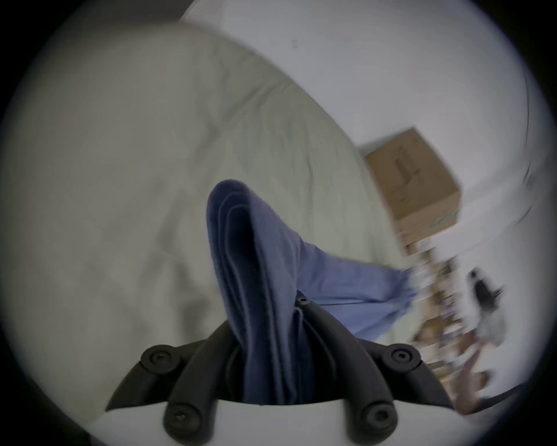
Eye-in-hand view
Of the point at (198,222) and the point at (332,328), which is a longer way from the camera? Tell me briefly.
The point at (198,222), by depth.

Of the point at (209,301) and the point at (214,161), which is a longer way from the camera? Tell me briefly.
The point at (214,161), by depth.

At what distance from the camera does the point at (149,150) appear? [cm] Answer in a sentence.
It's roughly 11.2 cm from the lens.

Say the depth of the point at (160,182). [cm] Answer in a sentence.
Its depth is about 11.4 cm.

